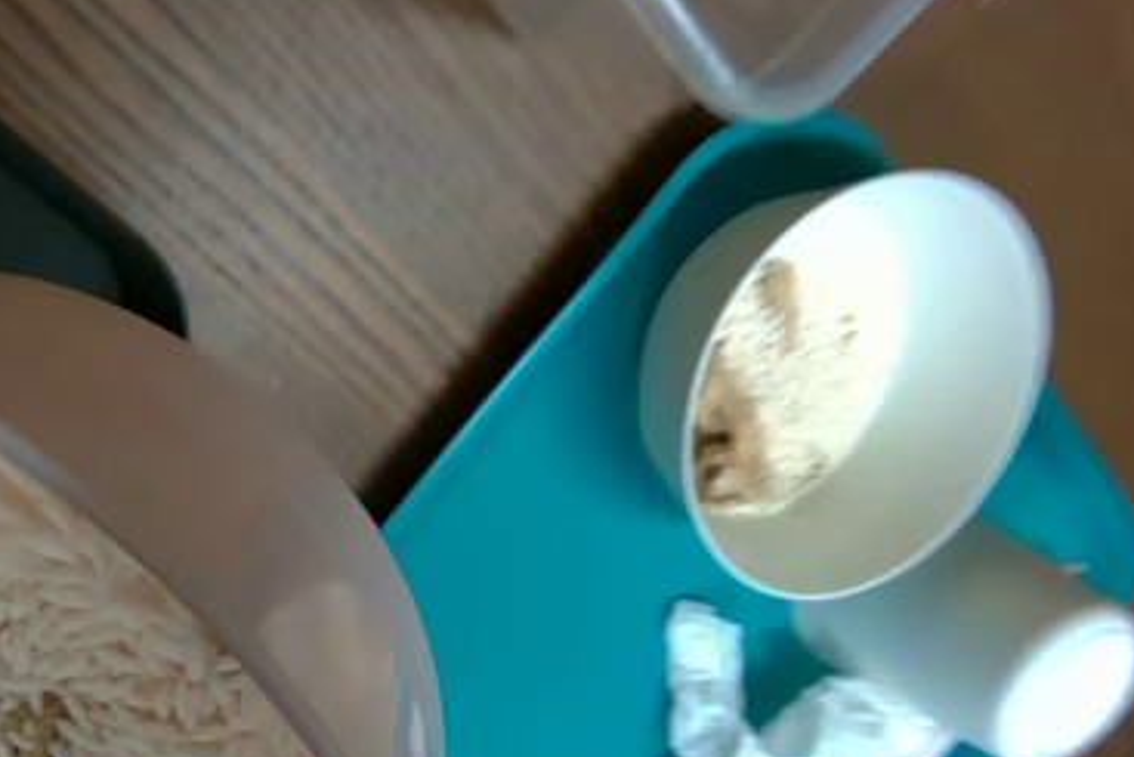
Which way must the camera pan, left or right, for the white cup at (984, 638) to arrive at the middle of the frame? Answer: right
If one sentence says the white bowl at (916, 233) is not left of centre and another says the white bowl at (916, 233) is not right of centre, which sentence is correct, the first or the second? Answer: the first
Should the operator aim the camera further left or right to push the white cup out of the frame sooner? Answer: left
